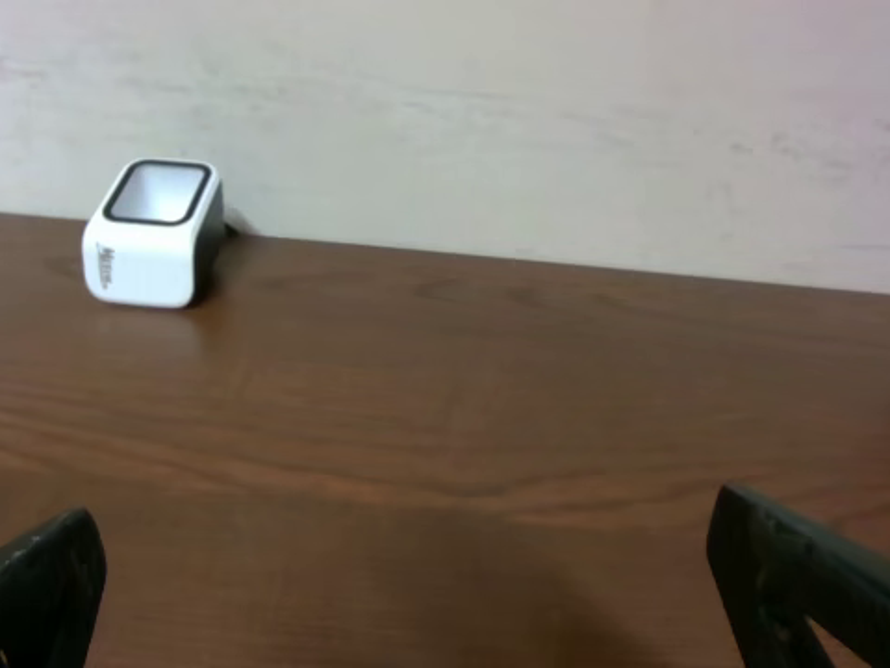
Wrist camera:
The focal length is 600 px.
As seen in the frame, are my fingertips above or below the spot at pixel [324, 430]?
Below
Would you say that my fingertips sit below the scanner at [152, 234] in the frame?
Yes
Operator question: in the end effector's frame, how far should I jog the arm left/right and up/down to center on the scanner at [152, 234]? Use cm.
Left: 18.4 centimetres; down: 5.1 centimetres
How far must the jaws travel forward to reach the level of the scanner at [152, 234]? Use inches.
14.6 inches
